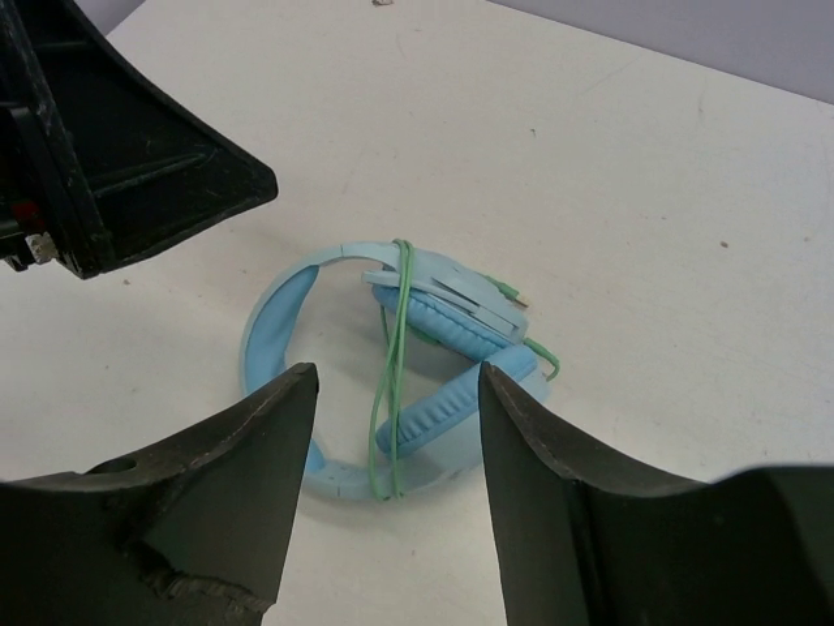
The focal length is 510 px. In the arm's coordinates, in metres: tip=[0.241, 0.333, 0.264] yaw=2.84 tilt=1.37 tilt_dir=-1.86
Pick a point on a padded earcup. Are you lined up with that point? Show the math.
Padded earcup: pixel (424, 420)
Where the gripper would land if lowered vertically: (426, 489)
Gap right in the picture ≈ 0.001 m
Gap up in the picture ≈ 0.032 m
Picture right, in the arm's axes = (cos(yaw), sin(yaw)) = (cos(2.84), sin(2.84)) = (-0.955, 0.297)
Picture up, in the arm's axes = (-sin(yaw), cos(yaw)) = (-0.297, -0.955)
Move = gap right × picture right + gap up × picture up = 0.001 × (-0.955, 0.297) + 0.032 × (-0.297, -0.955) = (-0.010, -0.030) m
Goal = tip + move = (0.241, 0.333) + (-0.010, -0.030) = (0.231, 0.303) m
Distance to move = √((-0.010)² + (-0.030)²) = 0.032 m
Lined up (within 0.02 m)? 0.032 ≥ 0.02, so no
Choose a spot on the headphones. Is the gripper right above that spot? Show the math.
Headphones: pixel (456, 305)
Where the gripper would land if lowered vertically: (426, 489)
Gap right in the picture ≈ 0.022 m
Gap up in the picture ≈ 0.112 m
Picture right, in the arm's axes = (cos(yaw), sin(yaw)) = (cos(2.84), sin(2.84)) = (-0.955, 0.297)
Picture up, in the arm's axes = (-sin(yaw), cos(yaw)) = (-0.297, -0.955)
Move = gap right × picture right + gap up × picture up = 0.022 × (-0.955, 0.297) + 0.112 × (-0.297, -0.955) = (-0.054, -0.100) m
Goal = tip + move = (0.241, 0.333) + (-0.054, -0.100) = (0.187, 0.233) m
Distance to move = √((-0.054)² + (-0.100)²) = 0.114 m
Lined up (within 0.02 m)? 0.114 ≥ 0.02, so no
